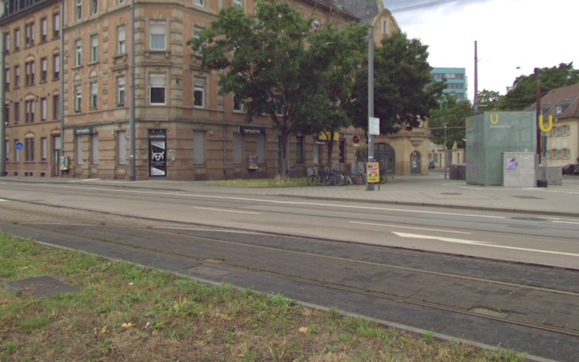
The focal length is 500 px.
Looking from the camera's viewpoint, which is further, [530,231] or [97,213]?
[97,213]

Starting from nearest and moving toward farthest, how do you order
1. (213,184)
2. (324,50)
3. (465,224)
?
(465,224)
(324,50)
(213,184)

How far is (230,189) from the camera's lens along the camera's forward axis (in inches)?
1064

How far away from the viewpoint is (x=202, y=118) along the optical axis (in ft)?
114

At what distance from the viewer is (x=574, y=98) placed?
72.5 m

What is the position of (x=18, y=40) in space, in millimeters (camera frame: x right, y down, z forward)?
(-24810, -12411, 44322)

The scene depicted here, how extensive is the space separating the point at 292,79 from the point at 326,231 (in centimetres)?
2125

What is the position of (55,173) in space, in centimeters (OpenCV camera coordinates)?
(-1940, -58, 4088)

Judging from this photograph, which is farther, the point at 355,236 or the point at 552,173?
the point at 552,173

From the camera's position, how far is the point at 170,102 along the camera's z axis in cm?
3296

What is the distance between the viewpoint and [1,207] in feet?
54.5

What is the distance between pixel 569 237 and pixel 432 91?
1366 inches

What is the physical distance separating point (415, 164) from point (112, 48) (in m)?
37.5

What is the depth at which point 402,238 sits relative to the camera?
9.90 m

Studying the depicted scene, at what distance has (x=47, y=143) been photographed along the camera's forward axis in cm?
4098

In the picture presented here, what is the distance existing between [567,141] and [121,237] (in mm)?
73616

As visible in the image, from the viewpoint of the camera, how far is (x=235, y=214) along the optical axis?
1440cm

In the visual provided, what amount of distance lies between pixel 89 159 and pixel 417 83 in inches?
992

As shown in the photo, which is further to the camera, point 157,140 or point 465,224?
point 157,140

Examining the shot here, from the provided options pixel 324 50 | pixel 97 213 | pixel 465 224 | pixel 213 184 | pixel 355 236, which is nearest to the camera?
pixel 355 236

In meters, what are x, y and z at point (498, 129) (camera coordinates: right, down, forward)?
(11.61, -2.77, 28.15)

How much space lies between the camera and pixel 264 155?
40.7 meters

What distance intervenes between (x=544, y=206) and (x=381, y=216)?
6.49 metres
